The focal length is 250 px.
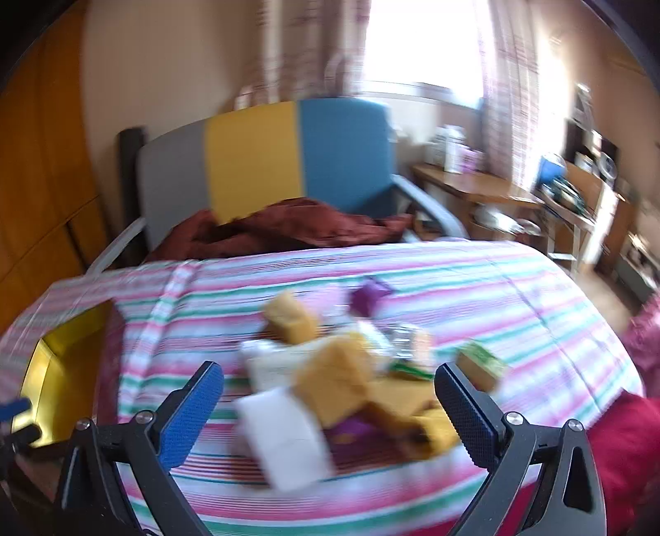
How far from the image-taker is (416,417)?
0.627 feet

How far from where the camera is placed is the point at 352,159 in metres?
0.890

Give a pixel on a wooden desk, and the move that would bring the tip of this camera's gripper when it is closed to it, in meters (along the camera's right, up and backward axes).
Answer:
[487, 190], offset (0.644, 0.437, -0.700)

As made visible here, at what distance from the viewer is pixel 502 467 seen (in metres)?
0.042

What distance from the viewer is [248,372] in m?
0.293

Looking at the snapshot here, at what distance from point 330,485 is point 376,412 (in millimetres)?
85

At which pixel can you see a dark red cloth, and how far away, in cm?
[288,230], 59.5 cm

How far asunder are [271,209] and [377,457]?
1.943 feet

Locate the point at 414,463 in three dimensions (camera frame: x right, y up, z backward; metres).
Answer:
(0.084, -0.170, -0.195)

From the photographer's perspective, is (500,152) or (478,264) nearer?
(478,264)

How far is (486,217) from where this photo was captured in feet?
2.941

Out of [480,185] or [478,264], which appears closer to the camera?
[478,264]

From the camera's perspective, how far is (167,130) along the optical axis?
0.907 meters

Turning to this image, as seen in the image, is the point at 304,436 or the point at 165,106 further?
the point at 165,106

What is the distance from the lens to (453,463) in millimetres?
187

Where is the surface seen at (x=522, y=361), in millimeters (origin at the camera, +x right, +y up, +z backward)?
(273, -102, -272)

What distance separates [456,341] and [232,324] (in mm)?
324

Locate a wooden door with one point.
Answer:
(37, 185)

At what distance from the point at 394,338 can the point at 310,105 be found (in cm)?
93.9

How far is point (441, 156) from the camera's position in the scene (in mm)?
1037
